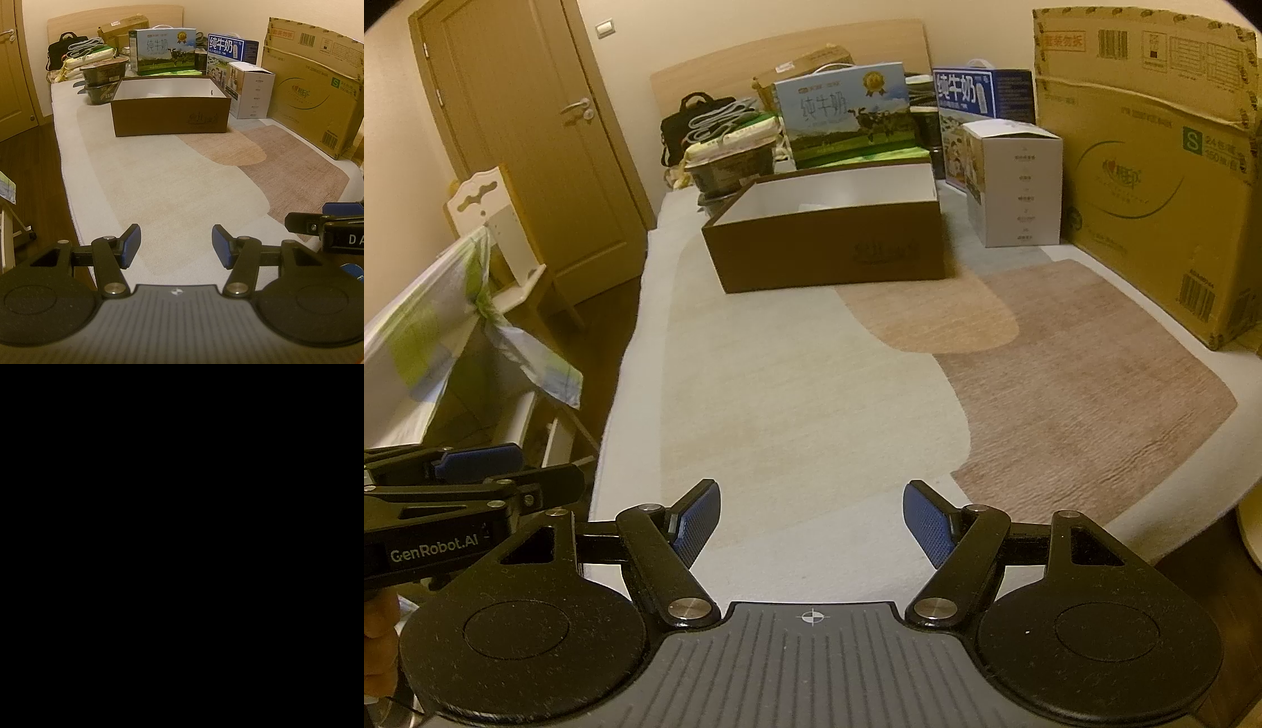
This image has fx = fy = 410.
What is the distance between the camera and the surface at 859,492? 0.346 m
How much distance separates the camera from the surface at 1053,303? 0.466 m
Between the surface at 625,157 and the surface at 811,566, what's closest to the camera? The surface at 811,566
How far away does the surface at 526,89 sit from the point where this was shot? 1.257 m
the surface at 1068,236 vs the surface at 665,272, which is further away The surface at 665,272
